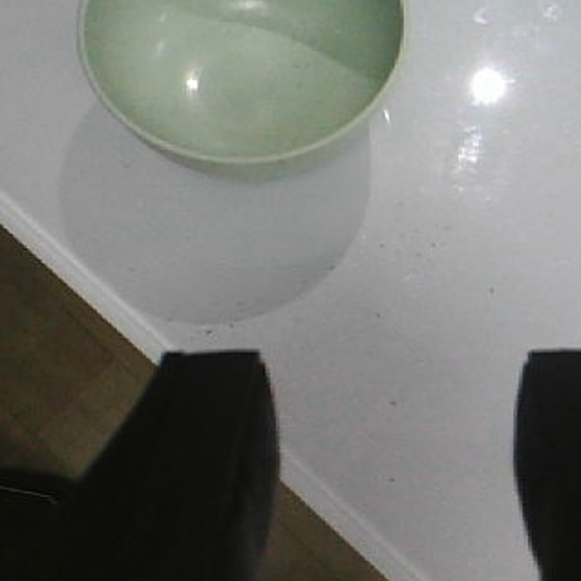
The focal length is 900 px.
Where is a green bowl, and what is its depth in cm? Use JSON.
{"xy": [243, 19], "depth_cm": 43.9}
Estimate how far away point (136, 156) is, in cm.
40.7
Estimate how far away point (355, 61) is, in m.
0.413
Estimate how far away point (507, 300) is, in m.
0.386
